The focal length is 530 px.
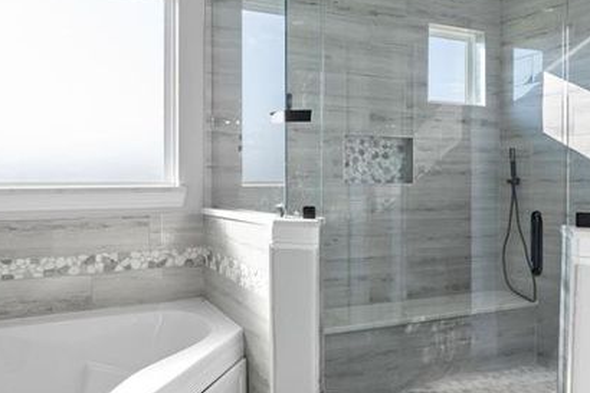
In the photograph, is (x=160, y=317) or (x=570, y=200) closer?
(x=570, y=200)

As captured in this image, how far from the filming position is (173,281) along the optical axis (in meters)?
2.70

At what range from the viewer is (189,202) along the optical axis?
276 cm

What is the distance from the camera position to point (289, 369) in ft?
6.60

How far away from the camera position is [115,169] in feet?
8.65

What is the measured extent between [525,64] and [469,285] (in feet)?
3.29

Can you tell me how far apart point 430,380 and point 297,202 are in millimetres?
1087

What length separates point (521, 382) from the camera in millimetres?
2199

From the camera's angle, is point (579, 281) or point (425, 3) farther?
point (425, 3)

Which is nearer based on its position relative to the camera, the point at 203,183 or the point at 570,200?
the point at 570,200

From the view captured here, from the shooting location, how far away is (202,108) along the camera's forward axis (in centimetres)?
278

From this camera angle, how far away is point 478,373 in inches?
96.1

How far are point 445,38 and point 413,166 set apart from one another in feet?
1.95

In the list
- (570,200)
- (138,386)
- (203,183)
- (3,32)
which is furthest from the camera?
(203,183)

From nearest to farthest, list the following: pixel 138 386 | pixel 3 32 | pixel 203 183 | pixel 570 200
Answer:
1. pixel 138 386
2. pixel 570 200
3. pixel 3 32
4. pixel 203 183

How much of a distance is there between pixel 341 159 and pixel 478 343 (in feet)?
3.40

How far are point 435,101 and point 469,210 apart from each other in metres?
0.53

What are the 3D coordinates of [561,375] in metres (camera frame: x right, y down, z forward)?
(0.84, 0.57, 1.78)

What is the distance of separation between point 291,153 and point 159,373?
0.97m

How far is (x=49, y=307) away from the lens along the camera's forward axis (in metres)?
2.44

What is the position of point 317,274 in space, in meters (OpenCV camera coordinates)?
(0.07, 0.28, 1.98)

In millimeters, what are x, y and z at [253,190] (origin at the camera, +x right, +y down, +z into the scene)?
(-193, -30, 2383)

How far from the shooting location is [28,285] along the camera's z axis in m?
2.39
